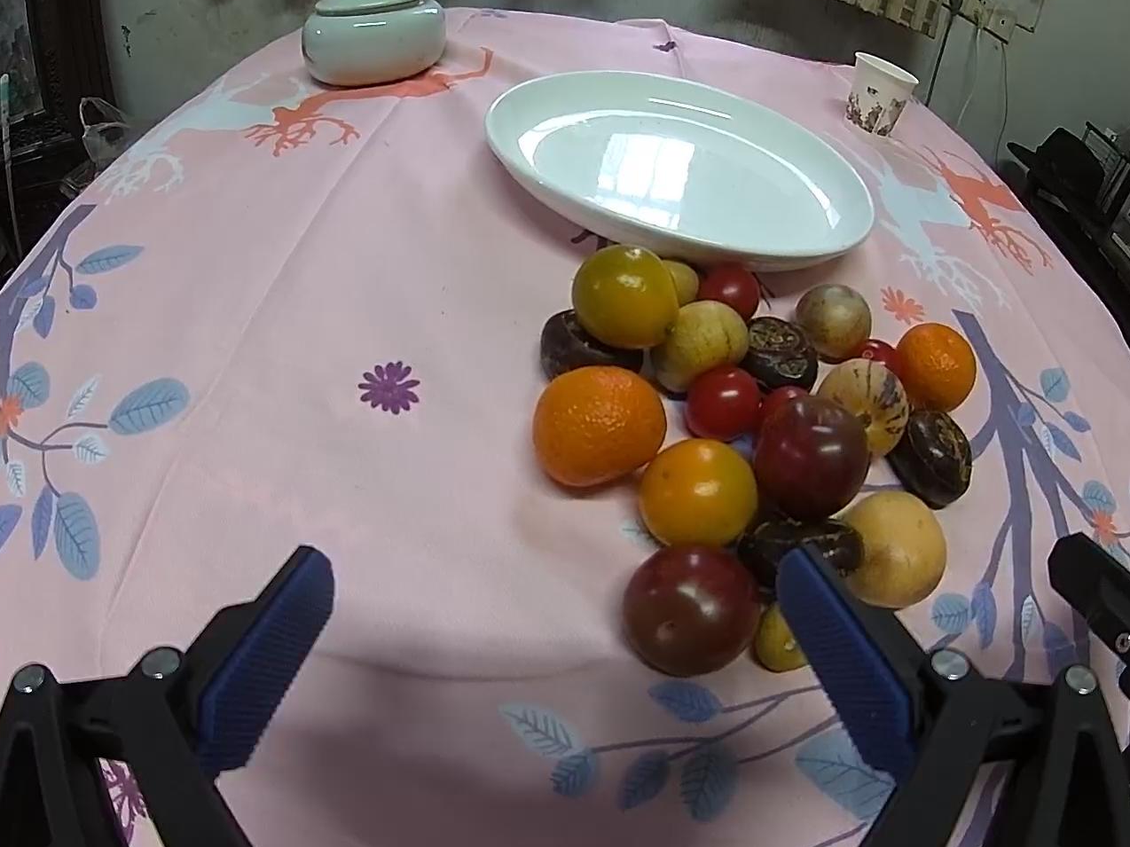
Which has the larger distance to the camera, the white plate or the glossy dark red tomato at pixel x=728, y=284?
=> white plate
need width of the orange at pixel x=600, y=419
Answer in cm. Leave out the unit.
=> 4.4
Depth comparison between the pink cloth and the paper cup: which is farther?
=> paper cup
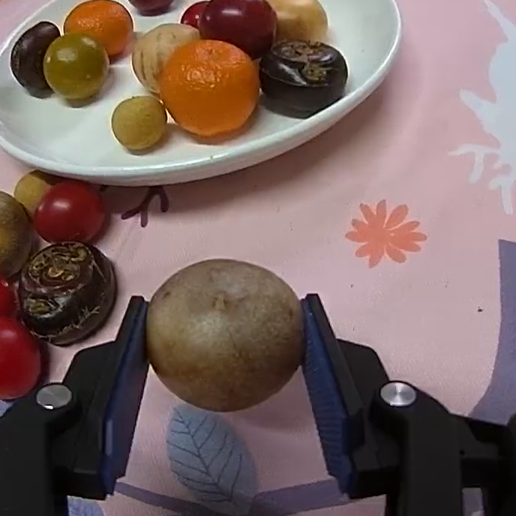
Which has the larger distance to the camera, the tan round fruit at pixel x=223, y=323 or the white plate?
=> white plate
